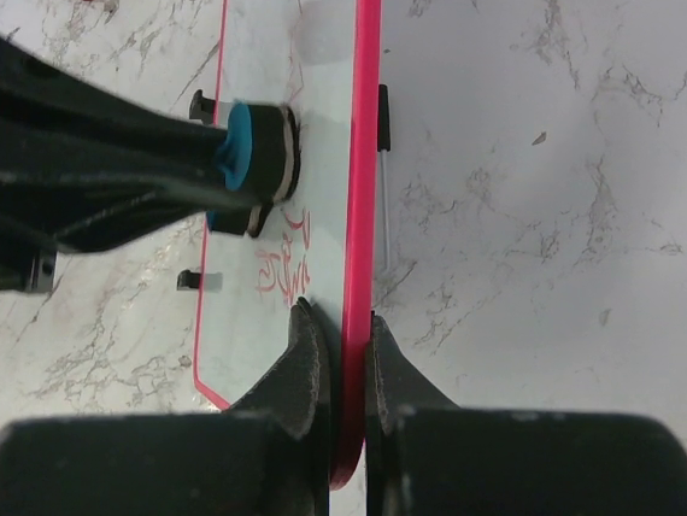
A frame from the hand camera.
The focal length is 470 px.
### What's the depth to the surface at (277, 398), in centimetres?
~8.4 centimetres

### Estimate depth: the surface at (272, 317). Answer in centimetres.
~18.3 centimetres

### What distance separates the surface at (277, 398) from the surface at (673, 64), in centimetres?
~36.2 centimetres

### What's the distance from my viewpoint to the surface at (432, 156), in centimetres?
~35.1 centimetres

